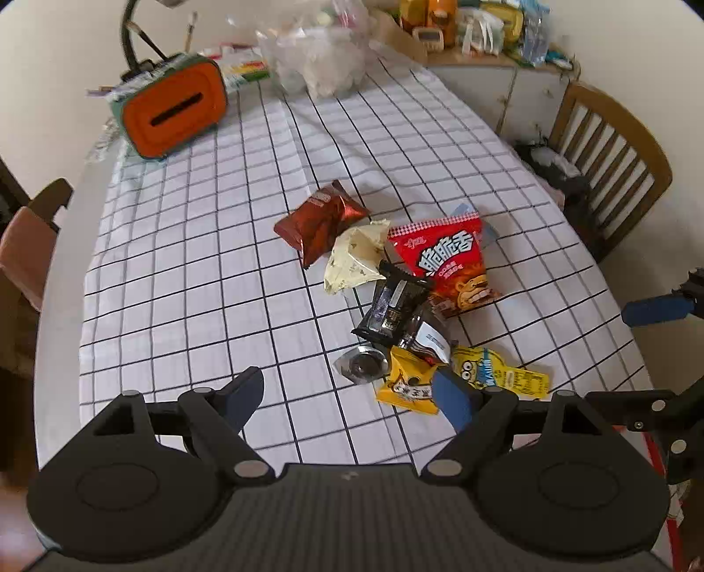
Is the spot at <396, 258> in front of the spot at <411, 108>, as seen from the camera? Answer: Yes.
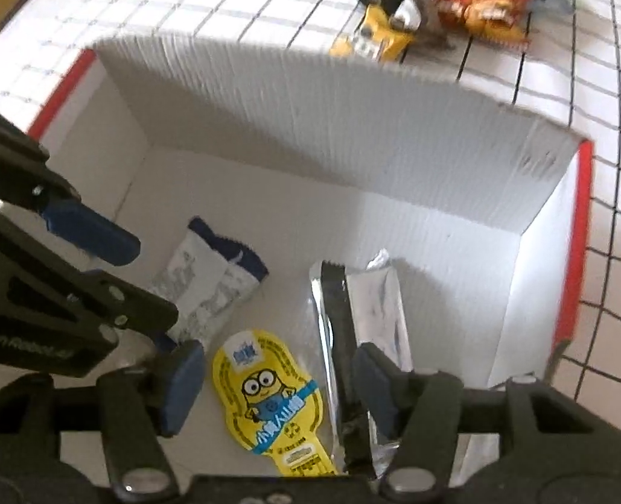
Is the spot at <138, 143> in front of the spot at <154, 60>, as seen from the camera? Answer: No.
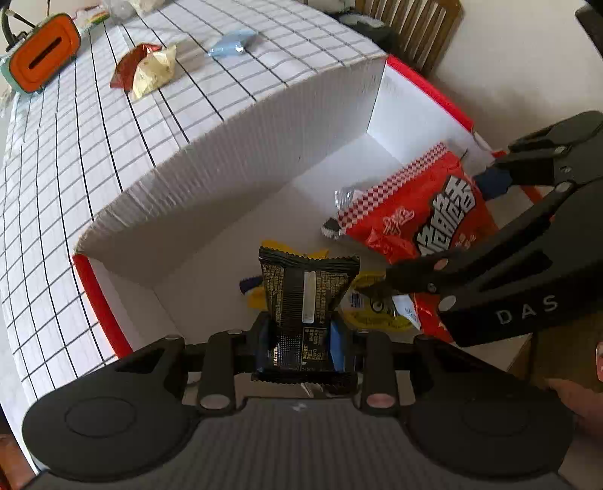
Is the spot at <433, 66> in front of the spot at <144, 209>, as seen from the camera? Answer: No.
